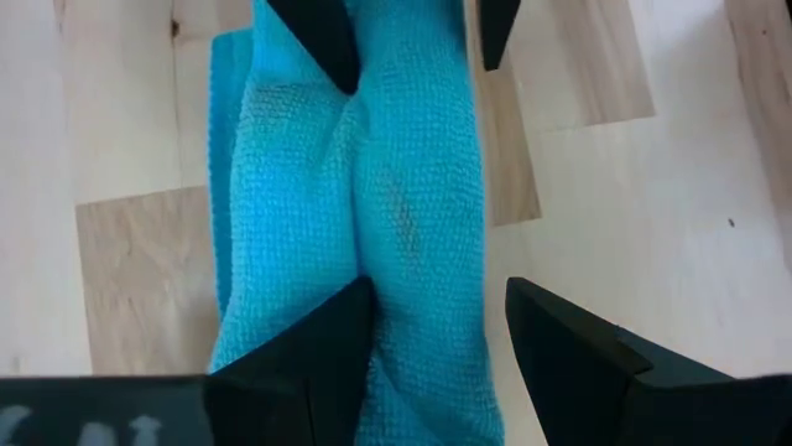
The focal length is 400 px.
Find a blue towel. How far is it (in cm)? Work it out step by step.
Position in the image: (344, 174)
Endpoints: (212, 224), (482, 221)
Apparent size = sqrt((482 - 212)**2 + (224 - 221)**2) = 270 px
Real size ~ 7.3 cm
Distance = focal length * real size / apparent size = 400 * 7.3 / 270 = 10.8 cm
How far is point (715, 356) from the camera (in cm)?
11.8
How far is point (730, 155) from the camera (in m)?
0.123
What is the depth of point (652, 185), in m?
0.120
